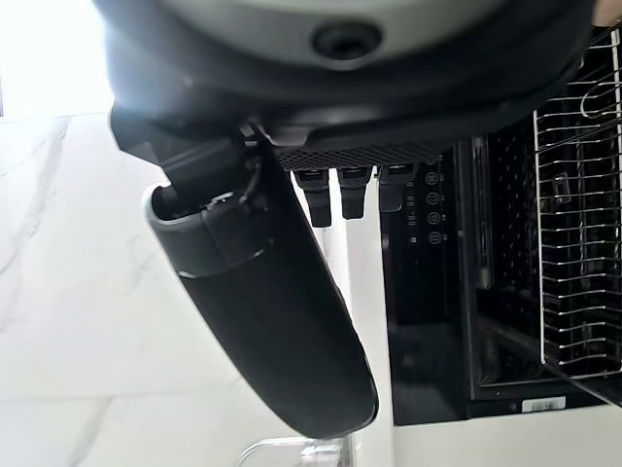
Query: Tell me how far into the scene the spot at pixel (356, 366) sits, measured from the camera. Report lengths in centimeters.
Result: Roughly 8.1 centimeters
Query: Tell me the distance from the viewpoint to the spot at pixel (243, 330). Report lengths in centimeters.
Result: Roughly 6.8 centimeters
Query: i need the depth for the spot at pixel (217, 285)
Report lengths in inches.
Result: Roughly 2.5 inches
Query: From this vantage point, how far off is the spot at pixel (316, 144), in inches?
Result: Roughly 2.3 inches
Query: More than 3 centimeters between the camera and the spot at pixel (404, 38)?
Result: Yep
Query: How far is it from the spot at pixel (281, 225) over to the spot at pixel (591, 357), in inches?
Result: Roughly 19.5 inches
